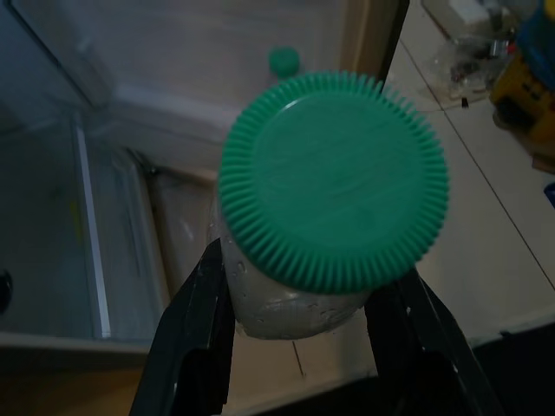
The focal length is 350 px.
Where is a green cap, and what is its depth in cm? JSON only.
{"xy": [334, 186], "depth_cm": 6.2}
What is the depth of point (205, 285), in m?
0.08
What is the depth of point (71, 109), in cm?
59.8
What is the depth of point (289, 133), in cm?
6.4
